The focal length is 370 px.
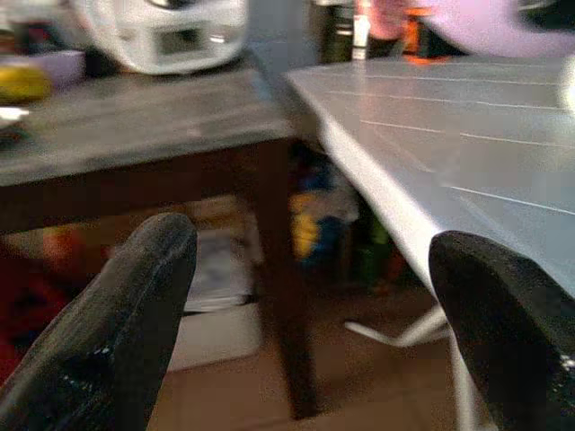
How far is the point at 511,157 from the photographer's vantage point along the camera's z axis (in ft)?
0.894

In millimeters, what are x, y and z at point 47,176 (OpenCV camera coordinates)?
(-263, -42, 391)

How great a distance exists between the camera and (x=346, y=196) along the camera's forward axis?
32.72 inches

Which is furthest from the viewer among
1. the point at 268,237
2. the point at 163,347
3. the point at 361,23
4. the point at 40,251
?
the point at 40,251

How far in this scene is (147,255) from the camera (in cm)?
7.4

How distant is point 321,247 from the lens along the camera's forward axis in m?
0.837

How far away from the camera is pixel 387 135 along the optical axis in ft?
1.136

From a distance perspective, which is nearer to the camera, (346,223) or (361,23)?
(361,23)

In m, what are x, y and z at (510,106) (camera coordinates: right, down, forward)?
(0.231, -0.114, 0.377)

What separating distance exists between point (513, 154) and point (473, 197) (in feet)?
0.261

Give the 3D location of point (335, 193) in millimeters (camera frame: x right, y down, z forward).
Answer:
(105, -49, 842)

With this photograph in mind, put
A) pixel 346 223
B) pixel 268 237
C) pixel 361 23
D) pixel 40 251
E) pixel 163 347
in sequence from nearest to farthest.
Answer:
pixel 163 347 < pixel 268 237 < pixel 361 23 < pixel 346 223 < pixel 40 251

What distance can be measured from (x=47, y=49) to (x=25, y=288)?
0.553 m

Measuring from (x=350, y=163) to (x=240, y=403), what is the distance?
736 millimetres

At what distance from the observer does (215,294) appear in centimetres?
83.1

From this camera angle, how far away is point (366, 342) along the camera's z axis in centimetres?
95.7

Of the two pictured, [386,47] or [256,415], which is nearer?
[386,47]

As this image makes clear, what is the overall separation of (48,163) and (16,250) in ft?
1.842

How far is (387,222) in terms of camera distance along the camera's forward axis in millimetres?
275

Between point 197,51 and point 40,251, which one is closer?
point 197,51

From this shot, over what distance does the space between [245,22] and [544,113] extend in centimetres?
56.5

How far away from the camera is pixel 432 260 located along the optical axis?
0.102 meters
